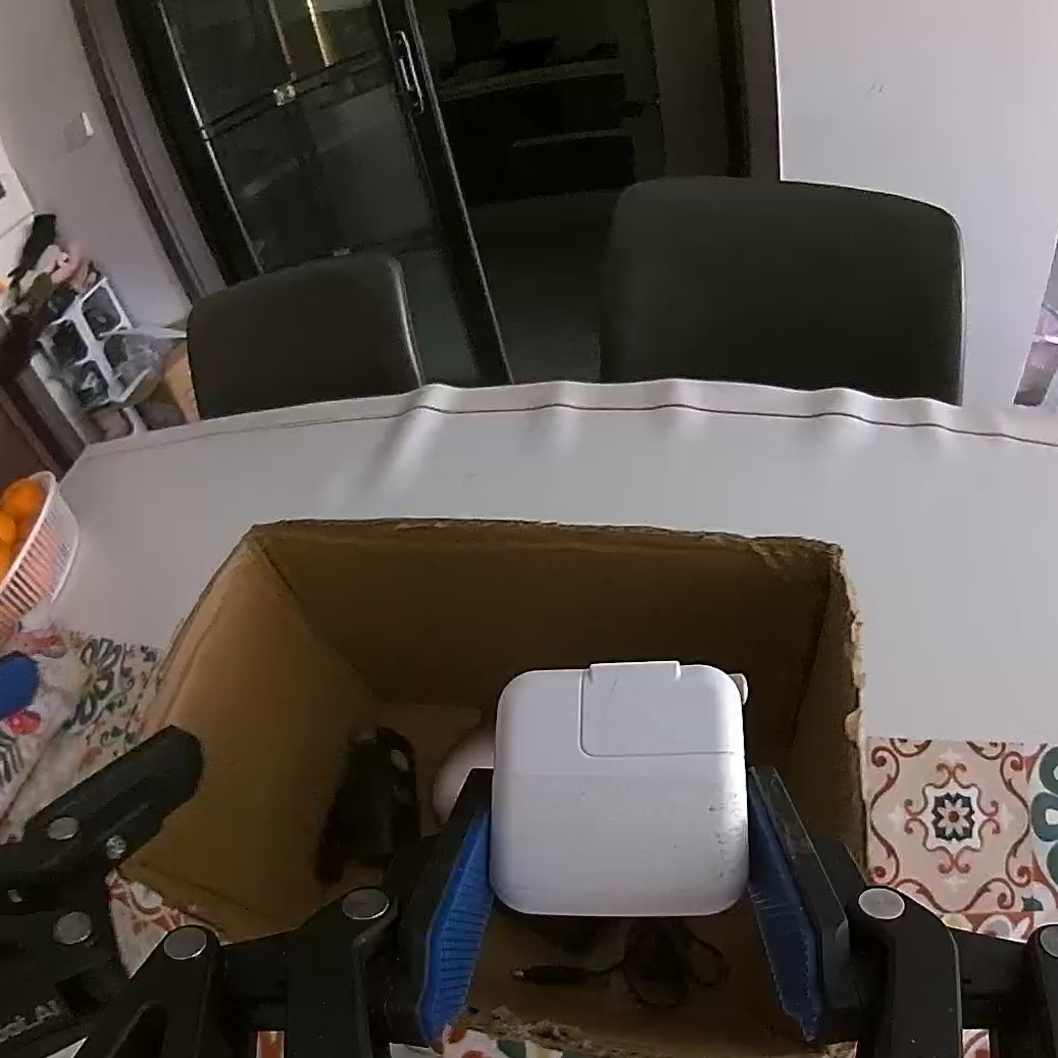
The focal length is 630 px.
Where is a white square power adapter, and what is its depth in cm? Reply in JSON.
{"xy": [620, 788], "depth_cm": 10.1}
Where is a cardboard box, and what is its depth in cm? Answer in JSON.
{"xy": [325, 632], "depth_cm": 27.9}
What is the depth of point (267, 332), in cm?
57.3
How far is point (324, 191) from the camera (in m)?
1.180
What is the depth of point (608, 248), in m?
0.577
